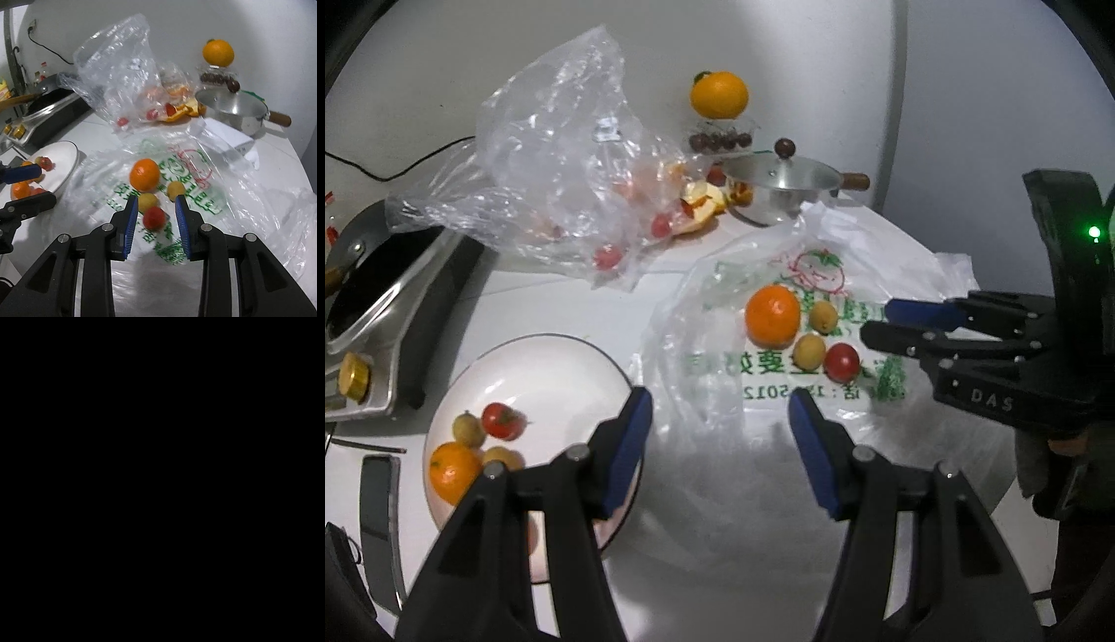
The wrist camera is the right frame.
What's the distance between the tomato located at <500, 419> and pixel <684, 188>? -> Approximately 36.1 centimetres
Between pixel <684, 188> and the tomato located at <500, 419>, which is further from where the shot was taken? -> Pixel <684, 188>
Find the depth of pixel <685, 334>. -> Approximately 22.9 centimetres
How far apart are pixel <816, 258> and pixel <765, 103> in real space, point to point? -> Approximately 48.3 centimetres
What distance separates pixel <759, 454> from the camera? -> Approximately 17.3 centimetres
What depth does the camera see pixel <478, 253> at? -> Approximately 34.5 centimetres
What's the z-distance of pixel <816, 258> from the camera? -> Approximately 26.2 centimetres
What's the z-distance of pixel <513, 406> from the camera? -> Approximately 18.4 centimetres
